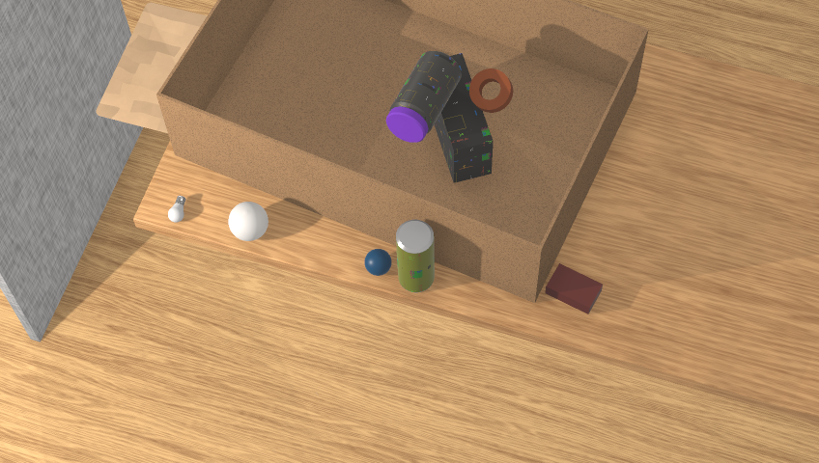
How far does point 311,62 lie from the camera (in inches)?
95.04

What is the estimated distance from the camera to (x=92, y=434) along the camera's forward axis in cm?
283.0

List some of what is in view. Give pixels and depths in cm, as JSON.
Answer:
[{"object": "ball", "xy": [248, 221], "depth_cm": 222.3}, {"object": "can", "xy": [415, 256], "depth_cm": 211.6}]

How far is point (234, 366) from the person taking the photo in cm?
288.9

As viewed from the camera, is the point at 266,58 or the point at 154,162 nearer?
the point at 266,58

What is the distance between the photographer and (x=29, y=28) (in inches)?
98.72

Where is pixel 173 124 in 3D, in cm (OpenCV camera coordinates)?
(-34.9, -15.8, 225.3)

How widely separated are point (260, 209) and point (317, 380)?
70.8cm

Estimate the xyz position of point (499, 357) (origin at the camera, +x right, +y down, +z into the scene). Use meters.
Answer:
(0.171, 0.238, 2.886)

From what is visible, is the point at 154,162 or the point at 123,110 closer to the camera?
the point at 123,110

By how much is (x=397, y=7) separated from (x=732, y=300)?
2.354 ft

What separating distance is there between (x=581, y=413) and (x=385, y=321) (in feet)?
1.351

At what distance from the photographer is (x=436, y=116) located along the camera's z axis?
7.180 ft

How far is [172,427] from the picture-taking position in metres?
2.833

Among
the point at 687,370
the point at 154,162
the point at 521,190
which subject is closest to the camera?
the point at 687,370

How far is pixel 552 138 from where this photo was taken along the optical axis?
2339mm

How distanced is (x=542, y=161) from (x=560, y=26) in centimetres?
20.7

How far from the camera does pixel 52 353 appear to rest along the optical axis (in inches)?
114.52
